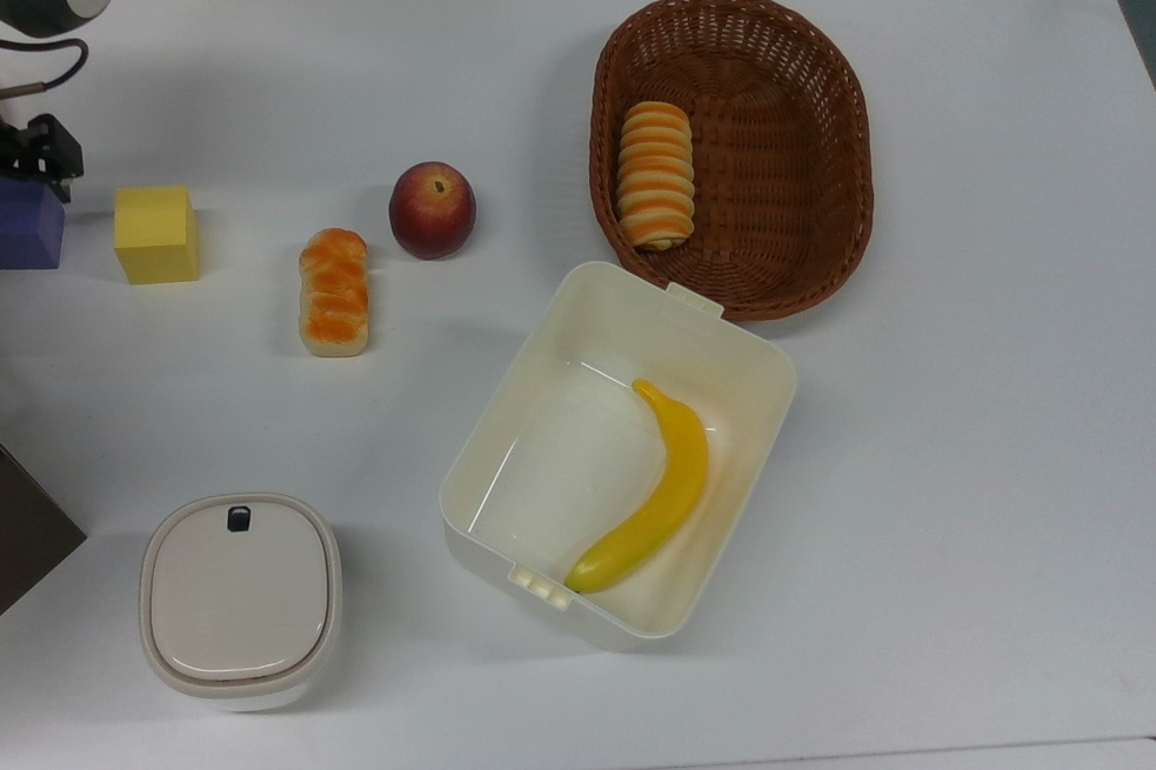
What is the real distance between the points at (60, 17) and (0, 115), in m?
0.170
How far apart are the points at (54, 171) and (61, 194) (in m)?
0.034
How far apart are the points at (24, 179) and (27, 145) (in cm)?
3.6
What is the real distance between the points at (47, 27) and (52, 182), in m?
0.228
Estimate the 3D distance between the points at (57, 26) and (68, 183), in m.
0.245
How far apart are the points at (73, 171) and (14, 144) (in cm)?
5.6
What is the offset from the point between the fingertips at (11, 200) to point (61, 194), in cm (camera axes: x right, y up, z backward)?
4.9, 0.3, 1.6
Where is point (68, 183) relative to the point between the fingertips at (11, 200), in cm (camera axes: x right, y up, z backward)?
5.6, 1.1, 1.8
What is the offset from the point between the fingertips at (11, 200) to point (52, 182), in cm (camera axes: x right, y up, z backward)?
4.9, 0.9, 3.9
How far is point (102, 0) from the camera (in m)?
0.666
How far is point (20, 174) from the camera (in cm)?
83.4
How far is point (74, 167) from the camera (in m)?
0.848
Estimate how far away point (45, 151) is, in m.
0.817
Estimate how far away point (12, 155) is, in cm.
81.6
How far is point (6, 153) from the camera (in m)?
0.812
